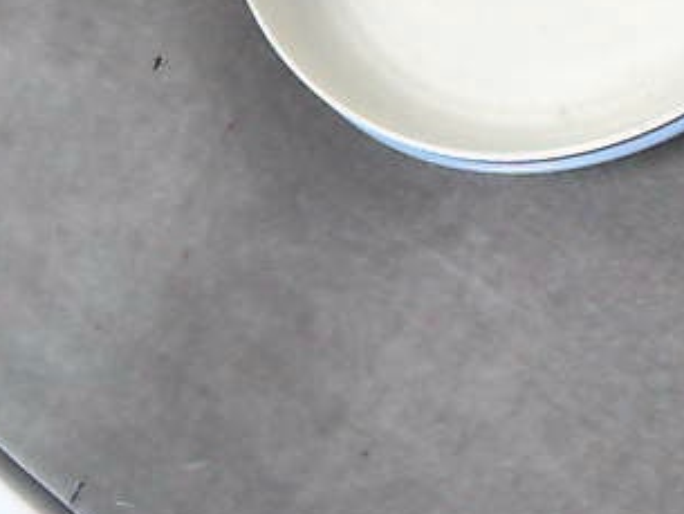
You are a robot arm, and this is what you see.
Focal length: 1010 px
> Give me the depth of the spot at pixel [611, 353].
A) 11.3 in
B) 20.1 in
A
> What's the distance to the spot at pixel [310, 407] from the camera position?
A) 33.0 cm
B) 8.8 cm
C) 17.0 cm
A
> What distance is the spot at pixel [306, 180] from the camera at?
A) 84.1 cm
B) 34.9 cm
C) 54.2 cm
B
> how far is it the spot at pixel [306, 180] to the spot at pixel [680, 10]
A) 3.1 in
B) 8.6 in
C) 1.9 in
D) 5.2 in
D
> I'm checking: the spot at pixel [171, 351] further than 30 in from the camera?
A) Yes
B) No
B
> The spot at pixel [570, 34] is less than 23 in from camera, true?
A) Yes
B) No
A
